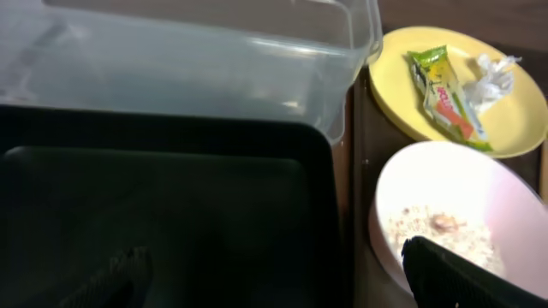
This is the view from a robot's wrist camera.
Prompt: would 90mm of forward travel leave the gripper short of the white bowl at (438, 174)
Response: Yep.

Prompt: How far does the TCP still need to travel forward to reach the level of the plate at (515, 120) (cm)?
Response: 20.1cm.

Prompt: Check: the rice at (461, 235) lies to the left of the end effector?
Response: Nope.

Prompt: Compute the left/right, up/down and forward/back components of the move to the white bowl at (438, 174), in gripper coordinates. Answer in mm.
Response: Right: 135mm, down: 43mm, forward: 127mm.

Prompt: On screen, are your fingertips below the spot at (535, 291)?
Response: Nope.

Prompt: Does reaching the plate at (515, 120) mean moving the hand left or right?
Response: Right.

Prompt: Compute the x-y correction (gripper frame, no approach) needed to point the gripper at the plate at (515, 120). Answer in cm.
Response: Right: 24.7cm, down: 2.1cm.

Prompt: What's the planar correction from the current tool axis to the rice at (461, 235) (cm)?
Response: Right: 14.6cm, down: 8.1cm.

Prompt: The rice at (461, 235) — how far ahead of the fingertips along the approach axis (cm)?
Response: 9.6cm.

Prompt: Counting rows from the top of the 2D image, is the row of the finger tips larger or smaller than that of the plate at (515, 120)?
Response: Larger.

